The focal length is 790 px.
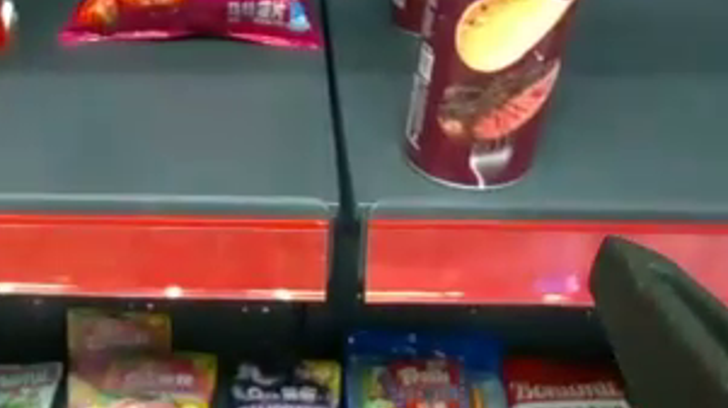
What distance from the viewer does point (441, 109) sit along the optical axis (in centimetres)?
39.8

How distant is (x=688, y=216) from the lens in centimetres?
41.0

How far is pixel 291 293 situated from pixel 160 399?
402 millimetres

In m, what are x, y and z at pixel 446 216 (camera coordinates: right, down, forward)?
(0.037, 0.007, 0.392)

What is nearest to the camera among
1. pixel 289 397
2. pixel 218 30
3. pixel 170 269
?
pixel 170 269

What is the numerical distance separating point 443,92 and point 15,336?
611 mm

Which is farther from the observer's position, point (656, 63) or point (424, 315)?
point (424, 315)

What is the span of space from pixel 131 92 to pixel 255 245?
149 millimetres

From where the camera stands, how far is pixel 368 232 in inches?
15.21

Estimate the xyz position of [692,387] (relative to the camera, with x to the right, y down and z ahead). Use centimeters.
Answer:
(4.0, 2.3, 10.5)

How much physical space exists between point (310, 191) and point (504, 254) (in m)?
0.097

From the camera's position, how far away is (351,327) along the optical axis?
826 mm

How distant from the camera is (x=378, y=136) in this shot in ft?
1.474

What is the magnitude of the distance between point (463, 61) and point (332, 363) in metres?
0.481

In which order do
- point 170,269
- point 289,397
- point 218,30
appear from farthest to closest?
point 289,397 → point 218,30 → point 170,269

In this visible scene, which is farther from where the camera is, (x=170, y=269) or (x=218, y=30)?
(x=218, y=30)

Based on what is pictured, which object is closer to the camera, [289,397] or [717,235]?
[717,235]

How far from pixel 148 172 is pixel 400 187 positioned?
0.416ft

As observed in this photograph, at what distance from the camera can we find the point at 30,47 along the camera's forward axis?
508 millimetres

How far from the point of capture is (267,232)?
0.379 meters

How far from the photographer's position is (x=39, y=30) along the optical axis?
528mm

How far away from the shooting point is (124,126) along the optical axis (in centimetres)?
43.2

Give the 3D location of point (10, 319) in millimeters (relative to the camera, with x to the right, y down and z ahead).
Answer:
(-385, 125, 815)
